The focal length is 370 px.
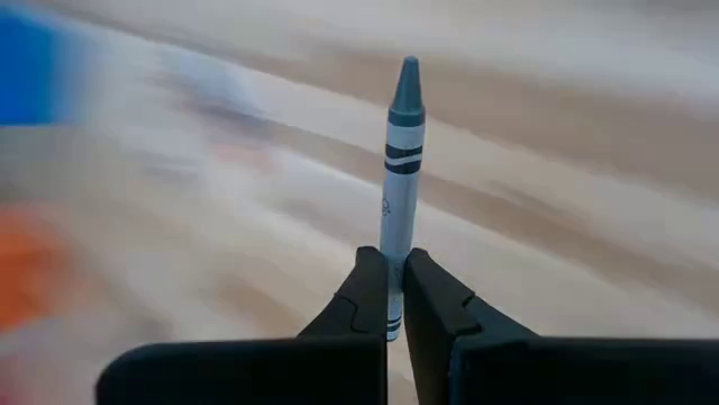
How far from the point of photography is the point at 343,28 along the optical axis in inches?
8.60

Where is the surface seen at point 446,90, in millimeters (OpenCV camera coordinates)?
(43, -60, 193)

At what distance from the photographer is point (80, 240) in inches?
14.51

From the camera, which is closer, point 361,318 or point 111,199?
point 361,318

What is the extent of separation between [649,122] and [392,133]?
13.9 centimetres

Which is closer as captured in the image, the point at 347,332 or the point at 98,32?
the point at 347,332

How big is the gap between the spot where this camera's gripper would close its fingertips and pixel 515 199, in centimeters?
9.9

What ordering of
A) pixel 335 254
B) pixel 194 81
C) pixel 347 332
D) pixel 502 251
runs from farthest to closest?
1. pixel 194 81
2. pixel 335 254
3. pixel 502 251
4. pixel 347 332

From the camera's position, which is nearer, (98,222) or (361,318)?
(361,318)

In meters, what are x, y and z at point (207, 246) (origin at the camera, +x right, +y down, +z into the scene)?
(-0.125, 0.034, 0.284)

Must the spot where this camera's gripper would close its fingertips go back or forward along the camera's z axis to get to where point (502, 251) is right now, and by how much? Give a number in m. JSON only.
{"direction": "forward", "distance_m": 0.077}

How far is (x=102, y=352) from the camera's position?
1.194 feet

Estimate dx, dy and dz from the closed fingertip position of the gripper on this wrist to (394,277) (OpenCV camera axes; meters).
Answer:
(-0.003, 0.000, -0.017)

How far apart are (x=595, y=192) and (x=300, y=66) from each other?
18.3cm

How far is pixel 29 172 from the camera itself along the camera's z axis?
40.7 cm

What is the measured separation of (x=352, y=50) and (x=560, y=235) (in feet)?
0.506

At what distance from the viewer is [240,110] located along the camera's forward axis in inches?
10.15

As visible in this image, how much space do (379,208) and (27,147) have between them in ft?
1.445

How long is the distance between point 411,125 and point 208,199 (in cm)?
24.1

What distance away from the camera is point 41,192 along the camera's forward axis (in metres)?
0.399

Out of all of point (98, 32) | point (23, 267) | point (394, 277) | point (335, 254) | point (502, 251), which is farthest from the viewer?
point (23, 267)

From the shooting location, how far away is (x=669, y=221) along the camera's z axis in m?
0.155

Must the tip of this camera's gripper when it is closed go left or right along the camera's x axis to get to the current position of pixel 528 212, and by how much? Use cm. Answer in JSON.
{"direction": "right", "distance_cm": 7.0}

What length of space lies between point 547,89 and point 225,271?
246mm

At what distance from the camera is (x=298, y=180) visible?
0.240 meters

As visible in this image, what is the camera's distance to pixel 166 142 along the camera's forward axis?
11.72 inches

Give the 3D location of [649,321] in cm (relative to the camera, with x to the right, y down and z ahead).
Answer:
(12.6, 5.3, 16.0)
